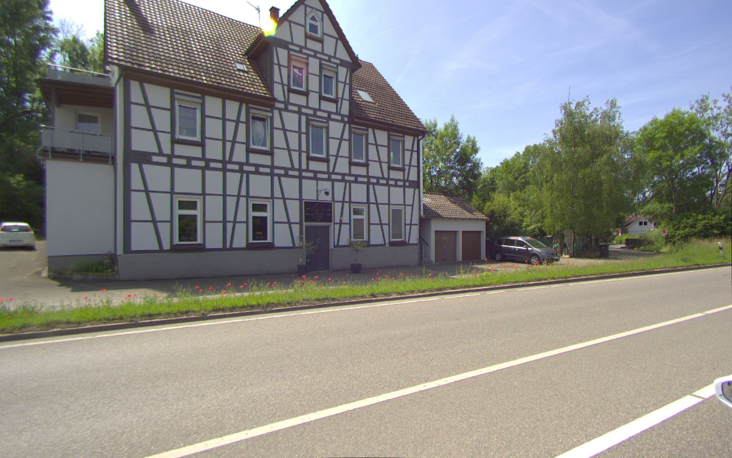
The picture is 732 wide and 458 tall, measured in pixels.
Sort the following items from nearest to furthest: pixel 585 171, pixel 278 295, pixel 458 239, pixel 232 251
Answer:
1. pixel 278 295
2. pixel 232 251
3. pixel 458 239
4. pixel 585 171

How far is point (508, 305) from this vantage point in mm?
7464

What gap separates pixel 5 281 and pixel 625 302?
18.4 meters

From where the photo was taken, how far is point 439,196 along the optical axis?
28.6 metres

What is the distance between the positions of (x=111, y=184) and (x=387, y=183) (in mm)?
13822

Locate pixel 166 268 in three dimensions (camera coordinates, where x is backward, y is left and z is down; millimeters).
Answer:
(-15540, 8385, 1437)

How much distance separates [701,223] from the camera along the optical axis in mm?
33971

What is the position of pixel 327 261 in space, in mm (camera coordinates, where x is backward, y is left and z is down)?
(-20424, 2243, 1537)

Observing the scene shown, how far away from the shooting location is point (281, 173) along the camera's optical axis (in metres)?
18.7

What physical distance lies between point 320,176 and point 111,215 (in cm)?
955

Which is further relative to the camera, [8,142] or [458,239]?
[8,142]

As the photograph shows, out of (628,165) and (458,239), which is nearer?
(458,239)

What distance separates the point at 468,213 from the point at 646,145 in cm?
2516

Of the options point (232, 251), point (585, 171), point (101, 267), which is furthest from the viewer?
point (585, 171)

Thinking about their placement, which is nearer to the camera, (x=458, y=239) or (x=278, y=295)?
(x=278, y=295)

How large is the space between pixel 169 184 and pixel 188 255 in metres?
2.95

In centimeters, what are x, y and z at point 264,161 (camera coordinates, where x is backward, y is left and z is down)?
(-1821, 507, -327)

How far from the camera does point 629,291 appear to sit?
9673 millimetres

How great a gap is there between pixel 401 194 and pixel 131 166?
14.3m

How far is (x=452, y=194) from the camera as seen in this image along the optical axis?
99.4ft

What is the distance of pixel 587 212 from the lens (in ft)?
101

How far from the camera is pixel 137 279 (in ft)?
47.0

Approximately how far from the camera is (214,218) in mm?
16767
